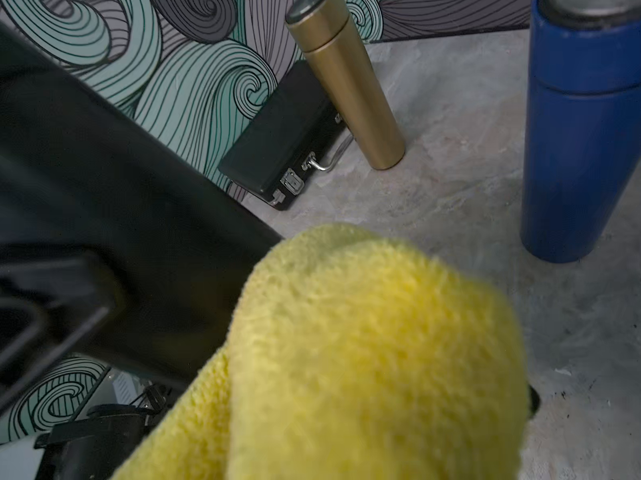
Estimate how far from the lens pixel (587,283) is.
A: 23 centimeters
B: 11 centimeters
A: 23 centimeters
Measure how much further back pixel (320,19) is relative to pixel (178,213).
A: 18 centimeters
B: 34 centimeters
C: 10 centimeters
A: 18 centimeters
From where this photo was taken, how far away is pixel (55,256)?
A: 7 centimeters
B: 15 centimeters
A: 7 centimeters
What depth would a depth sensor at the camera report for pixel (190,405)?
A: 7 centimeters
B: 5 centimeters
A: 7 centimeters
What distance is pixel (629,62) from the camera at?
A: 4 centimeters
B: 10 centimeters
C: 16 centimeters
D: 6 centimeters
B: 10 centimeters
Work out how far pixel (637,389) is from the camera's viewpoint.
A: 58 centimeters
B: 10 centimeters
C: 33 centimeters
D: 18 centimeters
D: 18 centimeters
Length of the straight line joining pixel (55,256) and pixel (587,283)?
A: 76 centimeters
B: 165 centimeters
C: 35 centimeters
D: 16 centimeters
C: 35 centimeters
